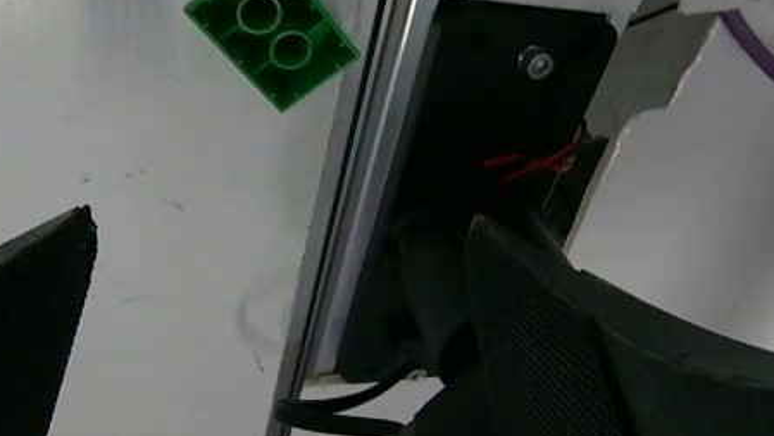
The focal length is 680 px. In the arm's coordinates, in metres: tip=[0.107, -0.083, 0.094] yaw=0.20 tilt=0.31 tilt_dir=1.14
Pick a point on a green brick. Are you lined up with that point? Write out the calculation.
Green brick: pixel (261, 14)
Going straight down, the gripper lands at: (242, 70)
Gap right in the picture ~ 0.007 m
Gap up in the picture ~ 0.017 m
Picture right, in the arm's axes = (cos(yaw), sin(yaw)) = (cos(0.20), sin(0.20)) = (0.980, 0.199)
Picture up, in the arm's axes = (-sin(yaw), cos(yaw)) = (-0.199, 0.980)
Move = gap right * picture right + gap up * picture up = 0.007 * (0.980, 0.199) + 0.017 * (-0.199, 0.980) = (0.003, 0.018) m
Goal = tip + move = (0.107, -0.083) + (0.003, 0.018) = (0.110, -0.065) m
Length of the move = sqrt(0.003**2 + 0.018**2) = 0.018 m
Lined up (within 0.02 m)? 0.018 < 0.02, so yes
